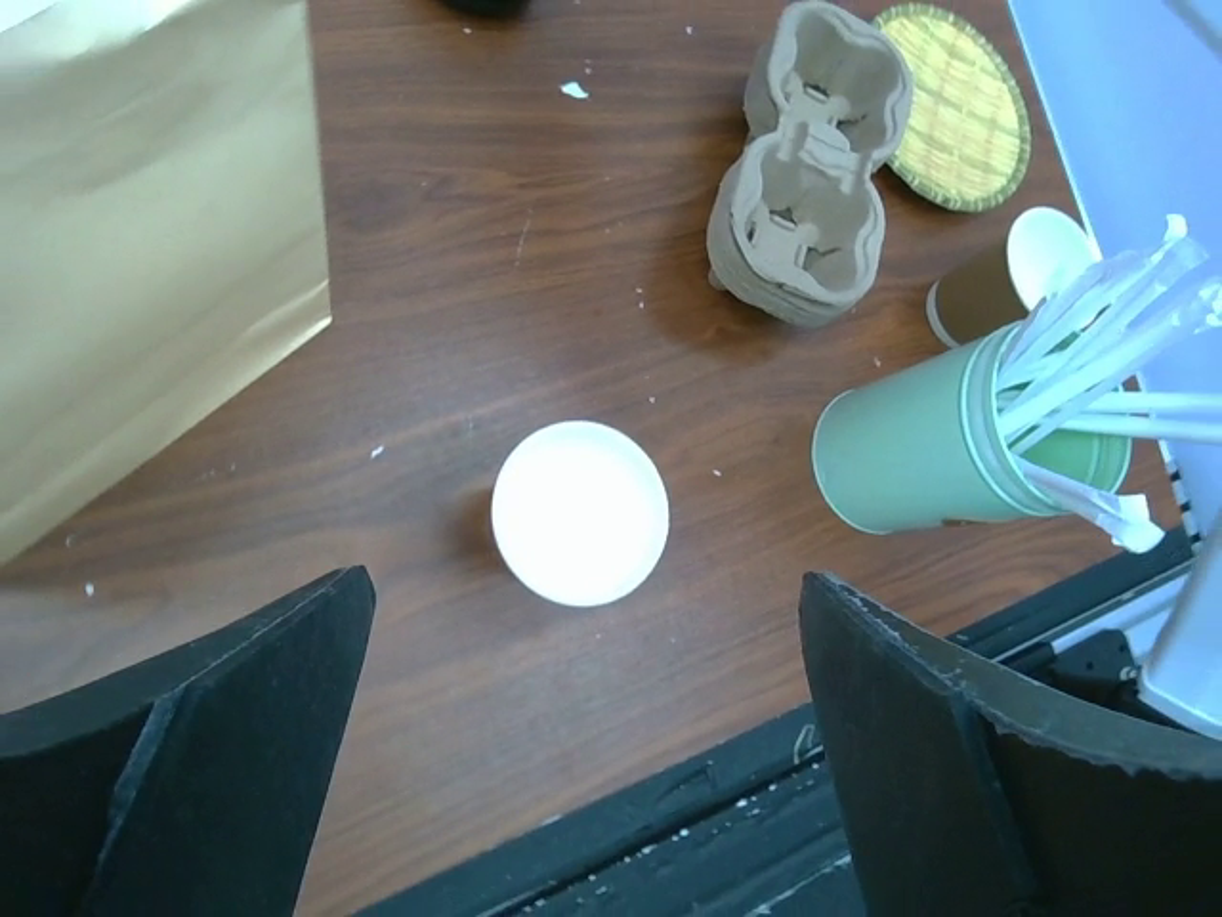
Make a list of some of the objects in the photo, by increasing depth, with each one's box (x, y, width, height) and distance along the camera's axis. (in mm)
- brown paper bag: [0, 0, 330, 560], 238 mm
- wrapped plastic straw: [1018, 458, 147, 96], 323 mm
- white round lid: [491, 420, 177, 188], 358 mm
- wrapped plastic straw: [1088, 392, 134, 28], 411 mm
- wrapped plastic straw: [1060, 415, 162, 30], 413 mm
- green cup: [811, 325, 321, 208], 425 mm
- brown paper cup: [926, 206, 172, 142], 506 mm
- yellow woven coaster: [874, 4, 157, 208], 616 mm

